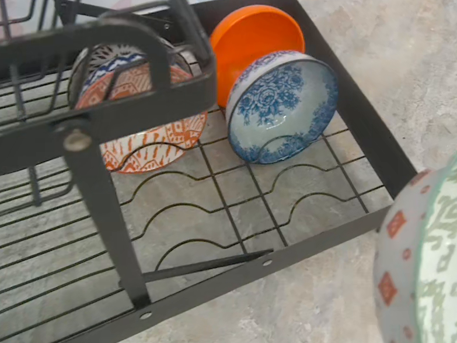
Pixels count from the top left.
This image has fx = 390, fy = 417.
For the blue-and-white floral bowl at [280, 109], the width is 12 cm.
